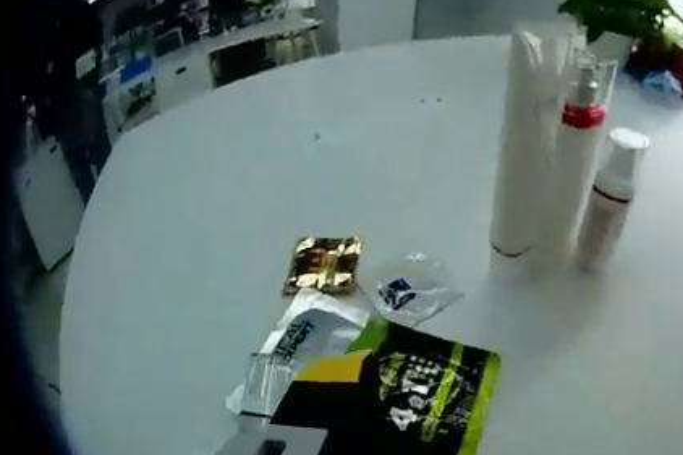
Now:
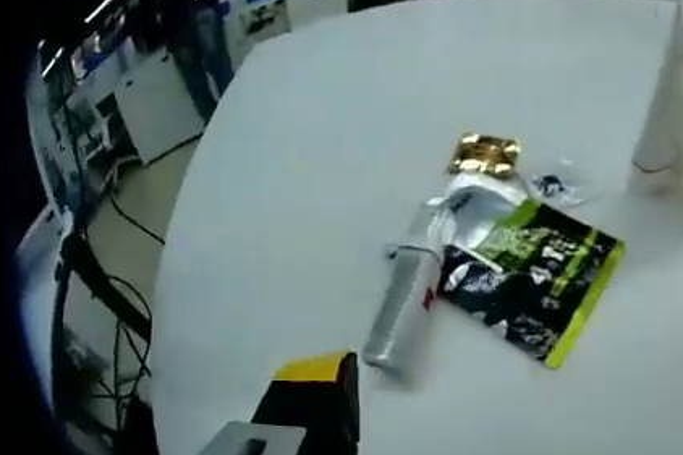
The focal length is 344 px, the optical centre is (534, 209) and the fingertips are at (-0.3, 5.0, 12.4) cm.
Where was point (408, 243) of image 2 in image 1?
[244, 407]
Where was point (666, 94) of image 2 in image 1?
[516, 154]
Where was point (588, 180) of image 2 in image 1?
[443, 277]
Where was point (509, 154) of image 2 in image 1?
[348, 259]
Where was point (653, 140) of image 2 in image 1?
[510, 214]
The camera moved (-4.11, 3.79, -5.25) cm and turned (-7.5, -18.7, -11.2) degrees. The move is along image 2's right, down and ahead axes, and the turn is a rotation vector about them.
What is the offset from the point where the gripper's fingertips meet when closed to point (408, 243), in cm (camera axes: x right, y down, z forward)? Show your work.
Match in image 1: (244, 407)
Lens distortion: too large to triangulate
Estimated depth ≈ 22.0 cm
Right of the camera ≈ -8.5 cm
Down from the camera ≈ 2.3 cm
Offset = (right, down, depth) − fingertips = (-8.5, 2.3, 22.0) − (-0.3, 5.0, 12.4) = (-8.2, -2.7, 9.6) cm
Would closing now pinch that exact spot? no
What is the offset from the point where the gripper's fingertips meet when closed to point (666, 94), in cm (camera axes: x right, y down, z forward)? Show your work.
Match in image 1: (516, 154)
Lens distortion: too large to triangulate
Estimated depth ≈ 23.7 cm
Right of the camera ≈ 10.0 cm
Down from the camera ≈ -8.7 cm
Offset = (right, down, depth) − fingertips = (10.0, -8.7, 23.7) − (-0.3, 5.0, 12.4) = (10.3, -13.7, 11.3) cm
Would closing now pinch that exact spot? no
